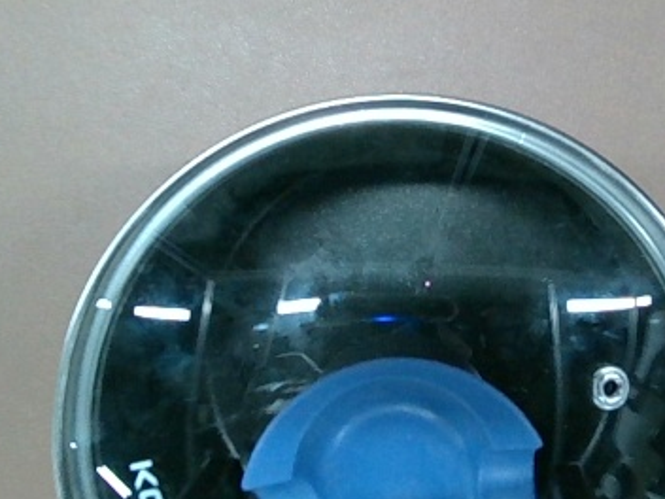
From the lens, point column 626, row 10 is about twenty-five centimetres away.
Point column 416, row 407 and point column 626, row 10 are eighteen centimetres apart.
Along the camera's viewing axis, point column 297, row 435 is fifteen centimetres out.
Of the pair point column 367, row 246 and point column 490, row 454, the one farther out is point column 367, row 246.
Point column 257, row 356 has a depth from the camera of nineteen centimetres.
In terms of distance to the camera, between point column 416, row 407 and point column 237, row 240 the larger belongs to point column 237, row 240.
